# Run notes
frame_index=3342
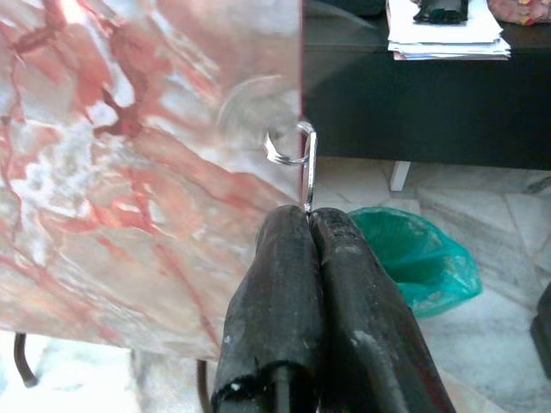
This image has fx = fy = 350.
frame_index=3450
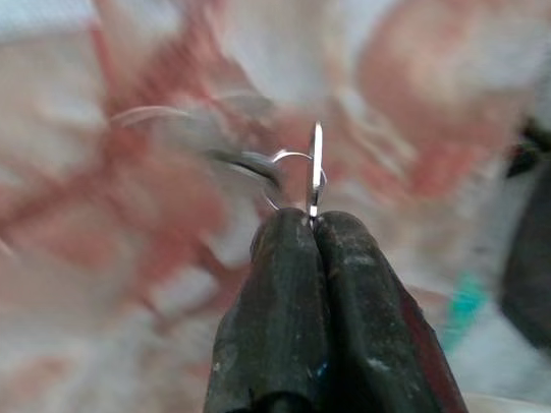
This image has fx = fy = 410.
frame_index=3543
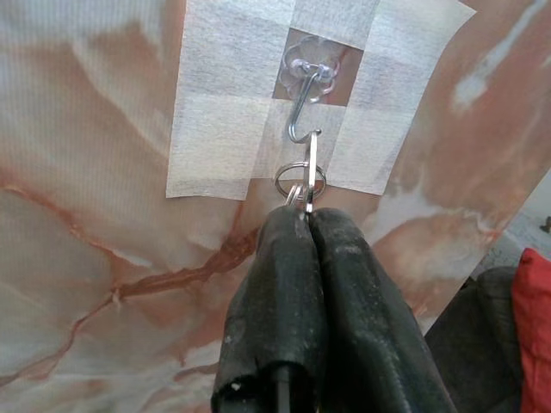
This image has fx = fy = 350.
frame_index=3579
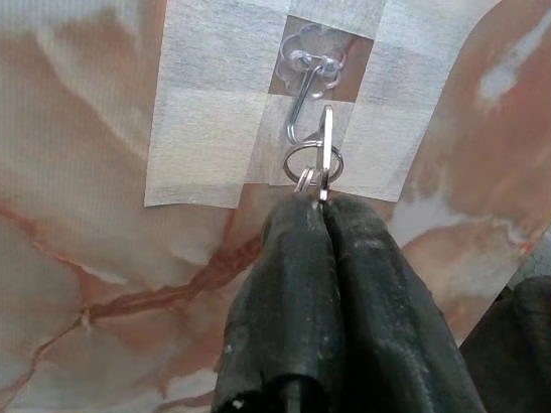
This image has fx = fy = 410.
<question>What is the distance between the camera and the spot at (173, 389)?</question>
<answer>0.230 metres</answer>
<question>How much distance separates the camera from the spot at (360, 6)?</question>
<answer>0.133 metres</answer>
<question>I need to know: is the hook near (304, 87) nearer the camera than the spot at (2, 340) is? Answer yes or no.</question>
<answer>Yes</answer>
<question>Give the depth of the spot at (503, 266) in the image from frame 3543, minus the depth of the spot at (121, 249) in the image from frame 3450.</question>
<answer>0.603 metres</answer>
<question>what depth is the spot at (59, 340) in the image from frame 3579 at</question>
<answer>0.182 metres</answer>
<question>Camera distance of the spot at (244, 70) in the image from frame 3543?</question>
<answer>0.130 metres</answer>
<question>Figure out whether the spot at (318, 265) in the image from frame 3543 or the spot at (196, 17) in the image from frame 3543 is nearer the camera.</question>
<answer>The spot at (318, 265) in the image from frame 3543</answer>
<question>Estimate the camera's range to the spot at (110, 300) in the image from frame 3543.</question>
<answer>0.176 metres</answer>
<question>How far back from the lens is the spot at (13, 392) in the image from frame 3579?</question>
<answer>0.193 metres</answer>
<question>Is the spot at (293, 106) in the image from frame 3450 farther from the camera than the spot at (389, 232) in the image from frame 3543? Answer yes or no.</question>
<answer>No</answer>
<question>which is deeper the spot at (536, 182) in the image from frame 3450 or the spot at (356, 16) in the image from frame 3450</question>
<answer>The spot at (536, 182) in the image from frame 3450</answer>
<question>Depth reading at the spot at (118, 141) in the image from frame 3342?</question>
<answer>0.314 metres</answer>
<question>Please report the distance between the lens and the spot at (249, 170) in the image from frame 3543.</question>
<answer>0.156 metres</answer>
